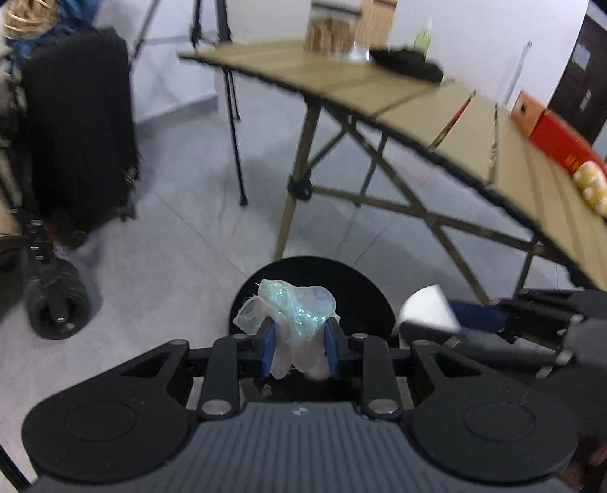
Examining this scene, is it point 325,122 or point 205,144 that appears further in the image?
point 325,122

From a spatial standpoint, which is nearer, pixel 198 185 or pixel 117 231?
pixel 117 231

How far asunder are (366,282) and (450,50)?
5.392 ft

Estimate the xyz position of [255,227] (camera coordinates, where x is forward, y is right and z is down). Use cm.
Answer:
(78.6, -13.3, -5.4)

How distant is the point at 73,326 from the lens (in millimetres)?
466

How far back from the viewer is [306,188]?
0.435 metres

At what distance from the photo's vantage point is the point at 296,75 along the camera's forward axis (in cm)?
27.7

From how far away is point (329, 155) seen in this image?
1082 mm

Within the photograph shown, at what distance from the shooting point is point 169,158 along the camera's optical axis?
3.045ft

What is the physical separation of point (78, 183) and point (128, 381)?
695 mm

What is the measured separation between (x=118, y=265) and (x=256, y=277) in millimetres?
488

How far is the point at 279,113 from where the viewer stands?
126.7cm

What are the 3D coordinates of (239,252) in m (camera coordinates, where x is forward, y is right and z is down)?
(0.722, -0.164, 0.014)

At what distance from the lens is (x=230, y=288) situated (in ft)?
2.137

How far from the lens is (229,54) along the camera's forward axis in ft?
1.039

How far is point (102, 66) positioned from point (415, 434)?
713 mm

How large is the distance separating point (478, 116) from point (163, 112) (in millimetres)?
1121

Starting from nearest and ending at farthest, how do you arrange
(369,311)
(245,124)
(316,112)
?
(316,112)
(369,311)
(245,124)

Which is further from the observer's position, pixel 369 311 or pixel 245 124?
pixel 245 124

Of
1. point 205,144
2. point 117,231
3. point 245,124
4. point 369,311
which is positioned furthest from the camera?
point 245,124

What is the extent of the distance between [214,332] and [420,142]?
53.8 centimetres

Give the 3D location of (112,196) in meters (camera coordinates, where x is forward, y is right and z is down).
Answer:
(0.622, -0.501, -0.134)

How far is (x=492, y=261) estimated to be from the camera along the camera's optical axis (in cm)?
87.3
